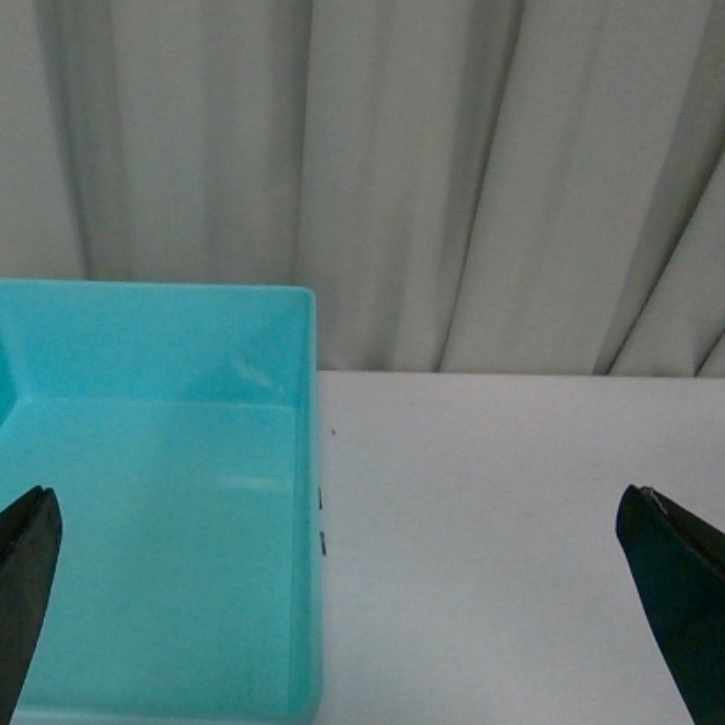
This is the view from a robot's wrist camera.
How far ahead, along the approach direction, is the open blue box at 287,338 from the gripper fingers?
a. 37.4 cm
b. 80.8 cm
a. 37.4 cm
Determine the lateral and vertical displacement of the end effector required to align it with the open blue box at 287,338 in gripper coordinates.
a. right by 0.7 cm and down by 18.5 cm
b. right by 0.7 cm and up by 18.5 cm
a. right by 0.7 cm and down by 18.5 cm
